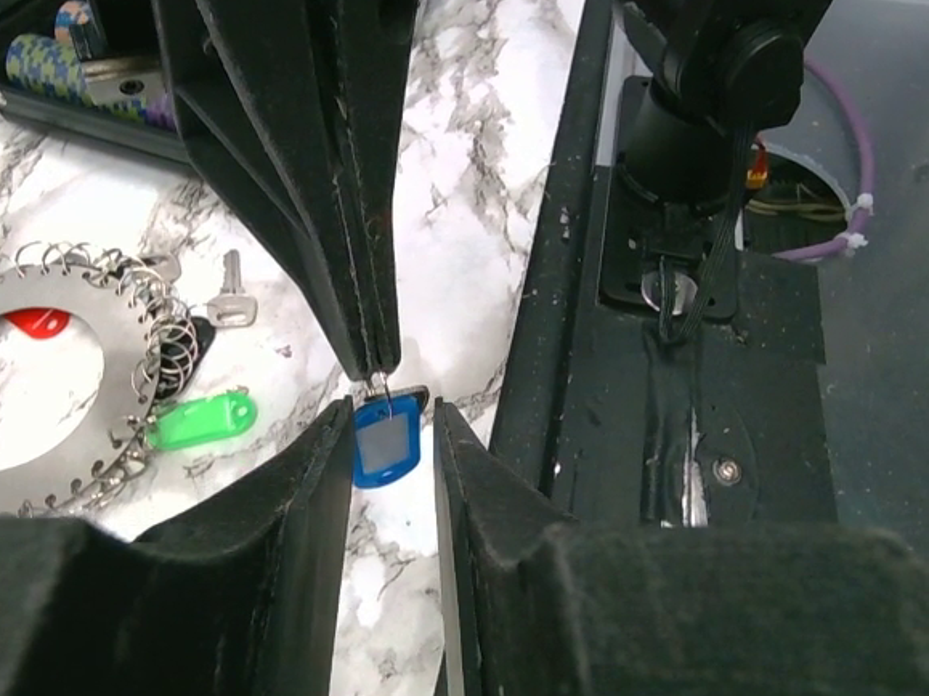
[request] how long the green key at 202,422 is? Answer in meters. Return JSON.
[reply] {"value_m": 0.05}
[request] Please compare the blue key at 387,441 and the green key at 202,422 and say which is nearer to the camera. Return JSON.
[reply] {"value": "blue key"}
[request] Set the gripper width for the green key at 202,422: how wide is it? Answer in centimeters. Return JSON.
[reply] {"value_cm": 2}
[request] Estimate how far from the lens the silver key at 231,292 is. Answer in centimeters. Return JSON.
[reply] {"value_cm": 33}
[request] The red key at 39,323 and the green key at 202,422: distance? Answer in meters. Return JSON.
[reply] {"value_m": 0.11}
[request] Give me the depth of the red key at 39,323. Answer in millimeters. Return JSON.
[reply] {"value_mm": 319}
